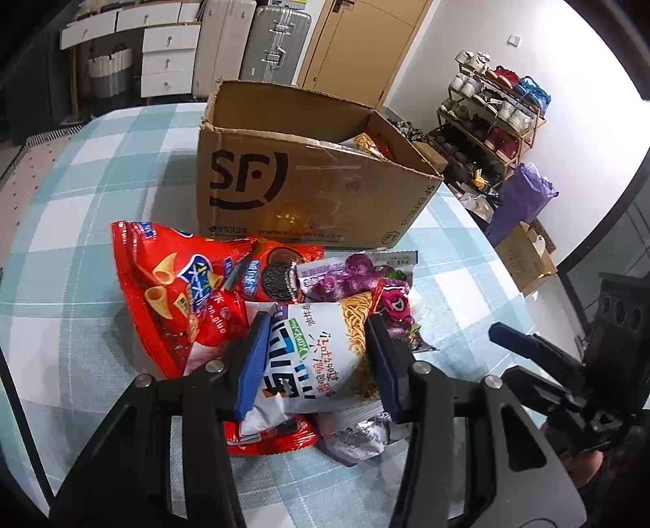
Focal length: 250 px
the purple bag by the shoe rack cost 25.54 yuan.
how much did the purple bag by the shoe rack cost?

25.54 yuan

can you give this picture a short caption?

a gripper reaches for snack packets piled beside an open cardboard box on a checked tablecloth.

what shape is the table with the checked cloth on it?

it looks round, with a curved edge.

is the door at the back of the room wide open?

no, it looks shut

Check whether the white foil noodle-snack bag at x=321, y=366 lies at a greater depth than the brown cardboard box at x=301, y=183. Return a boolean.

False

